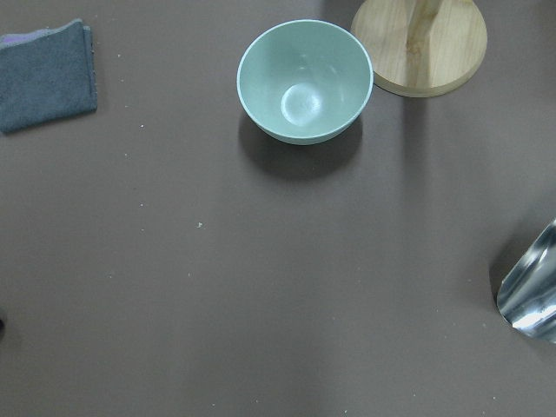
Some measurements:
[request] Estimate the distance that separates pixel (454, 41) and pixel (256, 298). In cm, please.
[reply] The distance separating pixel (454, 41) and pixel (256, 298) is roughly 35.1 cm.
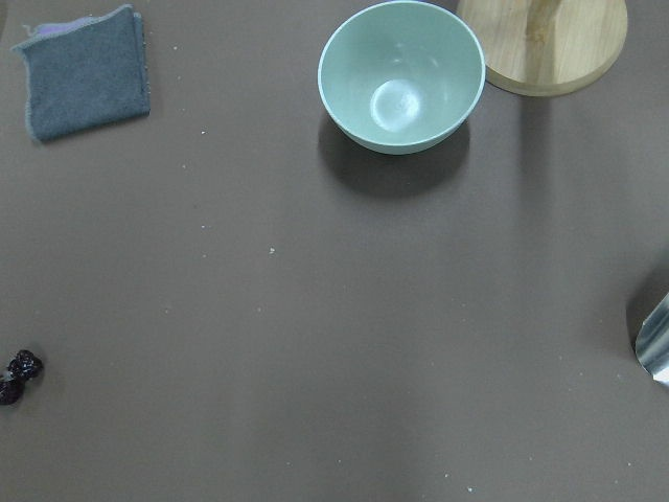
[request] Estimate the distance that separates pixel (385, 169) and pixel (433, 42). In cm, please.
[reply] The distance separating pixel (385, 169) and pixel (433, 42) is roughly 11.6 cm.
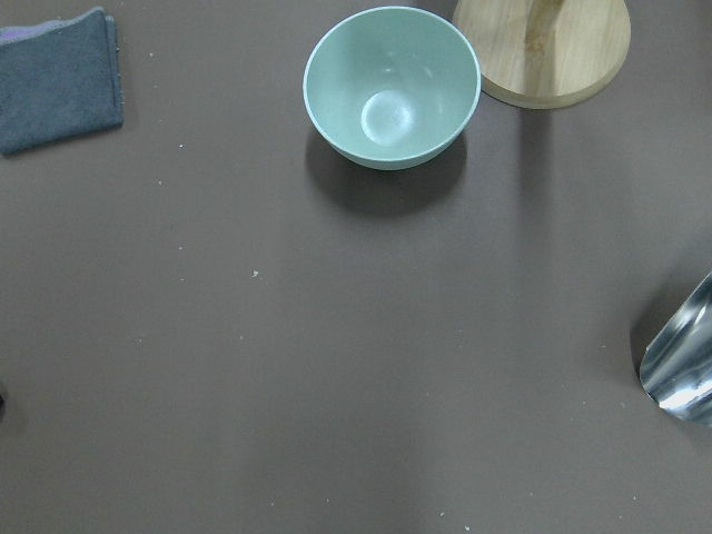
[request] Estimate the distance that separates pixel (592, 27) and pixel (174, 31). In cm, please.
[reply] The distance separating pixel (592, 27) and pixel (174, 31) is roughly 37.6 cm.
